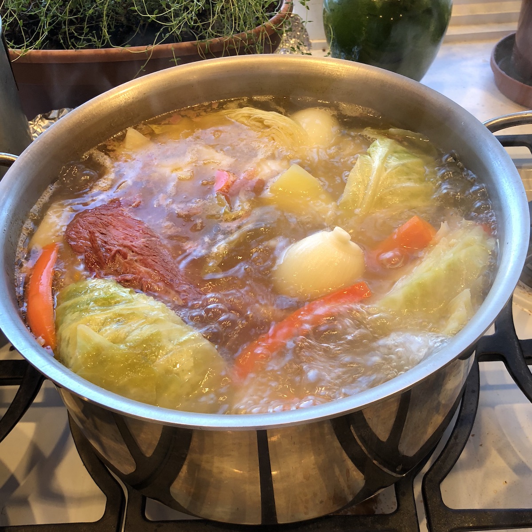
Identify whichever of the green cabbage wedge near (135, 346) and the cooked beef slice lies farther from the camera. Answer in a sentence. When the green cabbage wedge near (135, 346) and the cooked beef slice are compared by camera distance, the farther is the cooked beef slice.
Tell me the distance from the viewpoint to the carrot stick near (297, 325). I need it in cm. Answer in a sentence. The carrot stick near (297, 325) has a depth from the camera of 44.0 cm.
